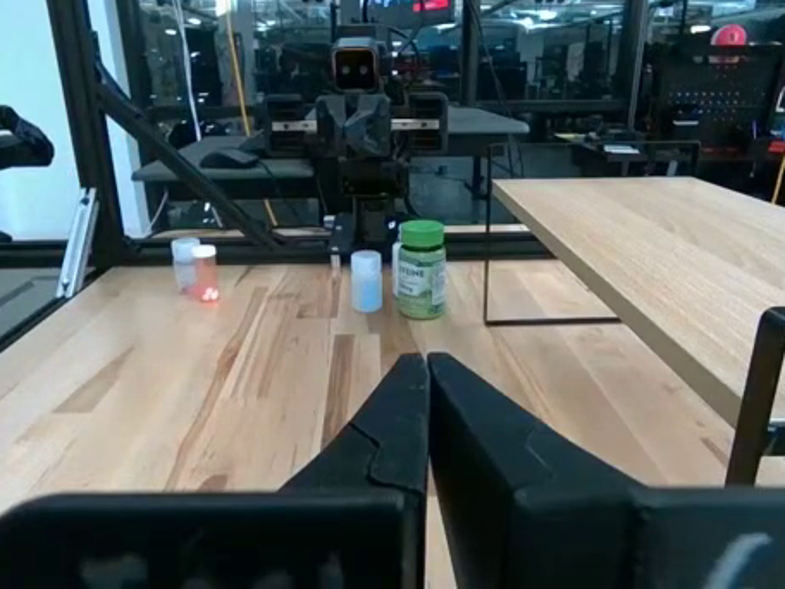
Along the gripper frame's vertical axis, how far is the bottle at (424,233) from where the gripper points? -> down by 9.4cm
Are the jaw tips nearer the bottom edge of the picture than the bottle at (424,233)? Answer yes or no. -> yes
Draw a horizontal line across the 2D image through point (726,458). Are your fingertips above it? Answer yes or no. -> yes
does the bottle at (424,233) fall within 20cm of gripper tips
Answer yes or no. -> no
